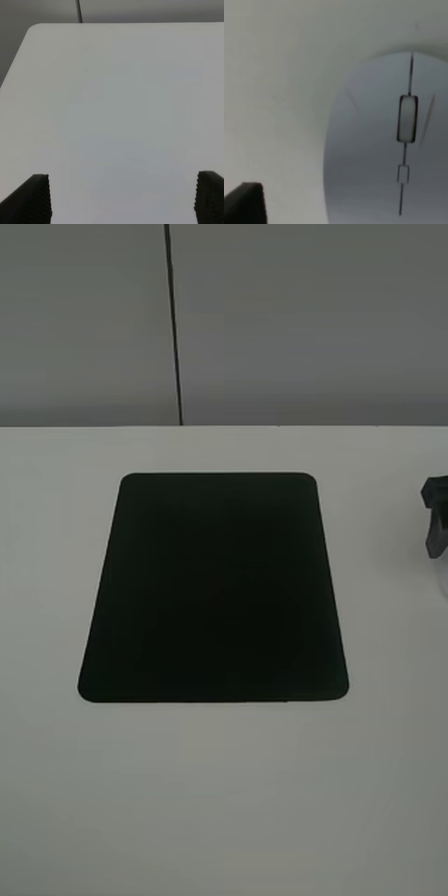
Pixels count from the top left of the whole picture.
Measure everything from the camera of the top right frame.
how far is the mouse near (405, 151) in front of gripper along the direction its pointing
Roughly 13 mm.
